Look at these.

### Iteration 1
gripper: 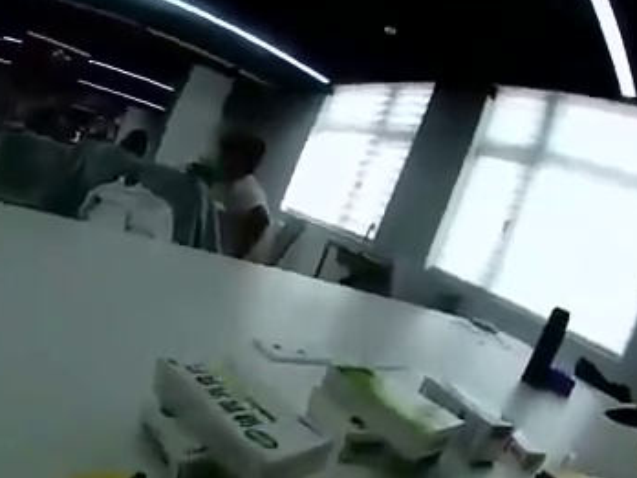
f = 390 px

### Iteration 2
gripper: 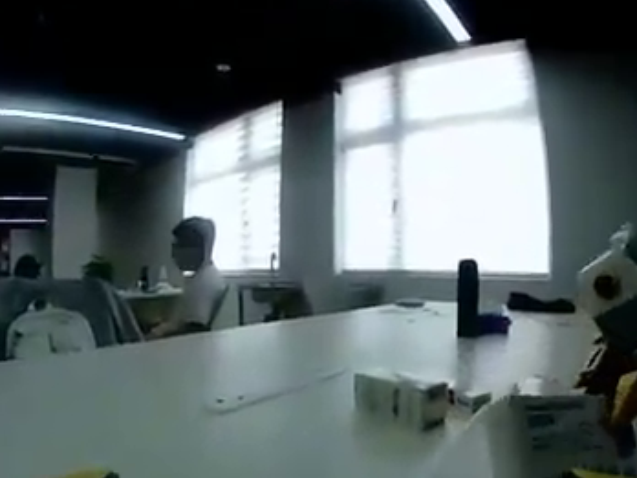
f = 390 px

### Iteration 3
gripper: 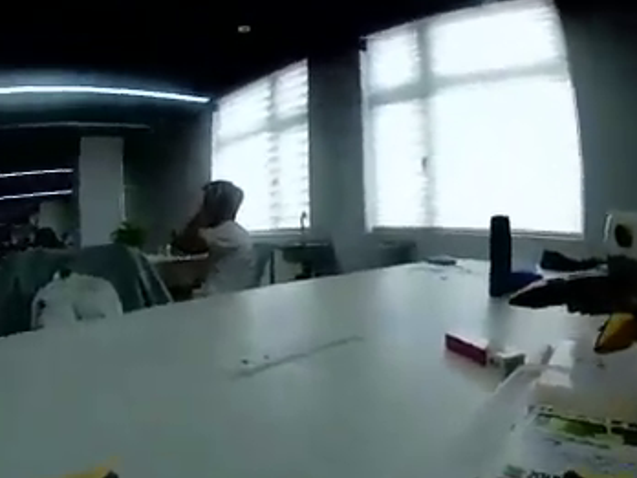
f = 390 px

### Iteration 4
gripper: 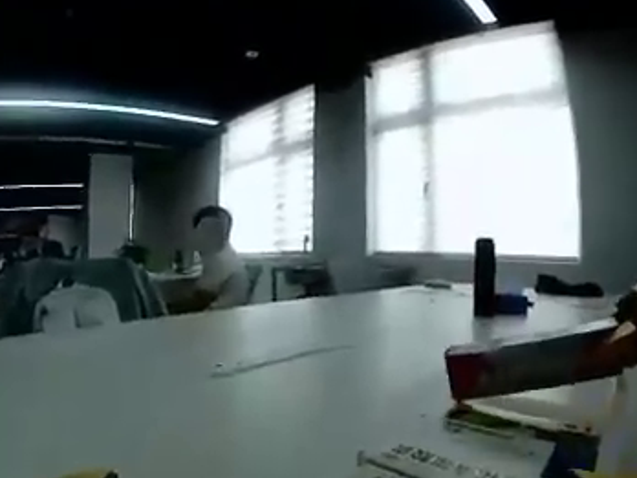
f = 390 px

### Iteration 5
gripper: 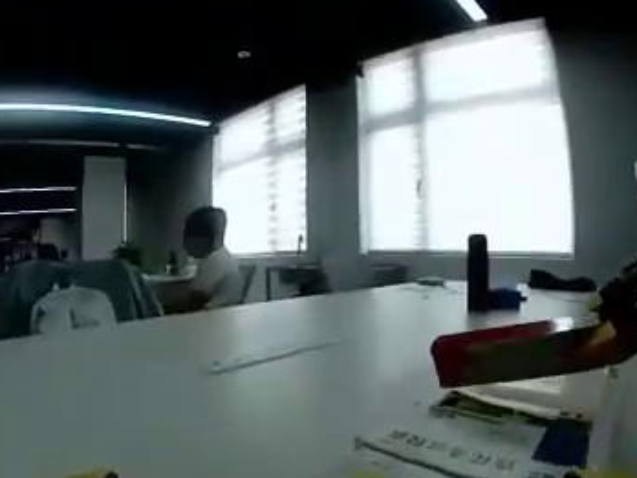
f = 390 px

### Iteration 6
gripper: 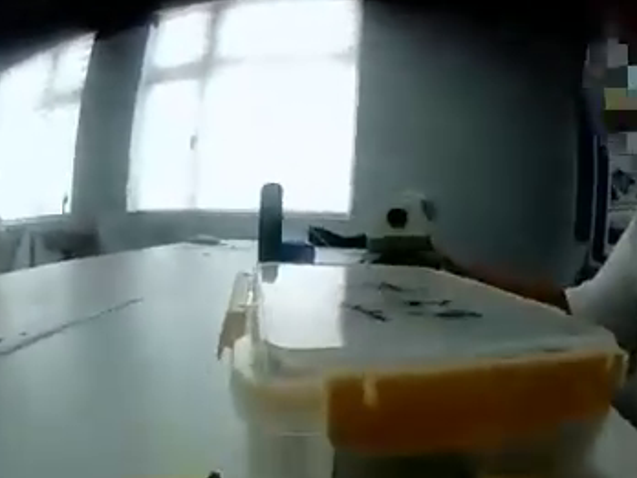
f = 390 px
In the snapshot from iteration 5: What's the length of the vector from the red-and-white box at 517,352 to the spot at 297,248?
11.8 ft or so.
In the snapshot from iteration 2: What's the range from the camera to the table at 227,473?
Its depth is about 1.0 ft.
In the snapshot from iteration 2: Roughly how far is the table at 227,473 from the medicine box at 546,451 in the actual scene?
approx 0.9 ft
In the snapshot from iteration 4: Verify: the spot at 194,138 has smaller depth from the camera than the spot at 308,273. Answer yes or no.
no
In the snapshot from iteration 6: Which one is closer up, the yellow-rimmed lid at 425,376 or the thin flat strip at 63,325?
I'd say the yellow-rimmed lid.
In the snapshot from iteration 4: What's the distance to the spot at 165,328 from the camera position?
Depth: 3.0 ft.
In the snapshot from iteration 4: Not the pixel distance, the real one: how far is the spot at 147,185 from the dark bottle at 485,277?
They're about 20.4 ft apart.
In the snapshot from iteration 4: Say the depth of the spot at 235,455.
1.0 ft or so.
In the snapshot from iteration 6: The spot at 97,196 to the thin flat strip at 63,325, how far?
Somewhere around 9.7 ft.
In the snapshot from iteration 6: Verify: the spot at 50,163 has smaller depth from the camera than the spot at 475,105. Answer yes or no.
no
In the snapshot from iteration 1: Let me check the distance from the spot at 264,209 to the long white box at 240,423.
Around 5.3 ft, point to point.
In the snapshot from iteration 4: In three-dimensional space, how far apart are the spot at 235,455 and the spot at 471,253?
~8.6 ft
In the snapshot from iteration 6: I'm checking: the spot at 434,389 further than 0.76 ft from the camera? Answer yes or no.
no
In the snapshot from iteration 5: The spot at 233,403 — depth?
The camera is 1.4 ft from the spot at 233,403.
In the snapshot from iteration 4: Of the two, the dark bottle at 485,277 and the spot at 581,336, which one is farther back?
That would be the dark bottle at 485,277.
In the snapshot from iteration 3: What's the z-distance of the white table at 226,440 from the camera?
That's 1.1 ft.
